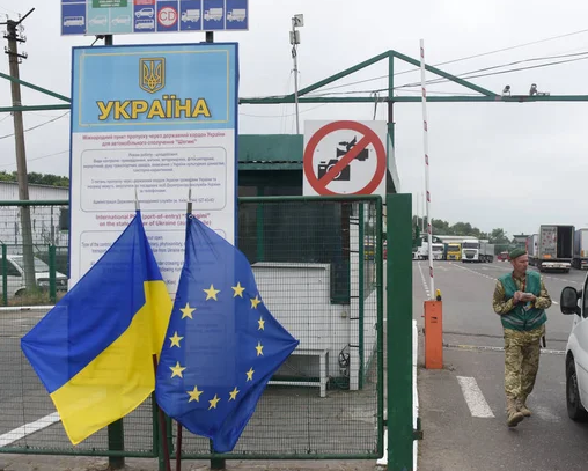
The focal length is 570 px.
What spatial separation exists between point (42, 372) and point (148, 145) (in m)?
1.85

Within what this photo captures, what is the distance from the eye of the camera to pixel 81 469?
4.74 meters

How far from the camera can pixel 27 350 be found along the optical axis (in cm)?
416

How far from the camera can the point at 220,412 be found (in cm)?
393

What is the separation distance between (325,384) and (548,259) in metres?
39.3

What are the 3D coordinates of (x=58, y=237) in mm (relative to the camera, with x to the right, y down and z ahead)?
(-2043, 20, 5031)

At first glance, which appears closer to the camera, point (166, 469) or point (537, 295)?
point (166, 469)

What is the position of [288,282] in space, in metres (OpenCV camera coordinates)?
(-0.05, 0.45, 5.43)

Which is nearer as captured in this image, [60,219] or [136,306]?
[136,306]

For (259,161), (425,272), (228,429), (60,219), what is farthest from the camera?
(425,272)

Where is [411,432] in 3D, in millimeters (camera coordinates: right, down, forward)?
(891, 1492, 4339)

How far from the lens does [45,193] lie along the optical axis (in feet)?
156

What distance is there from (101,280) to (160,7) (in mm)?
2211

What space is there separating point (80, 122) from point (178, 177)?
37.0 inches

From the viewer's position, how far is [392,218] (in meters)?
4.33

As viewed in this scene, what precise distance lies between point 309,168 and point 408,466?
2616mm

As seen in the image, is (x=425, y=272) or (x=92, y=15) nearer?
(x=92, y=15)

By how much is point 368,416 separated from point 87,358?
9.65 feet

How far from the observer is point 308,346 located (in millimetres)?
5609

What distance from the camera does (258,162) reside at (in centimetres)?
759

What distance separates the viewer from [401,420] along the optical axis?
434 cm

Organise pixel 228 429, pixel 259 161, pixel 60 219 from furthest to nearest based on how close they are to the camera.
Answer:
pixel 259 161, pixel 60 219, pixel 228 429

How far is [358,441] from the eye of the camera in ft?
17.2
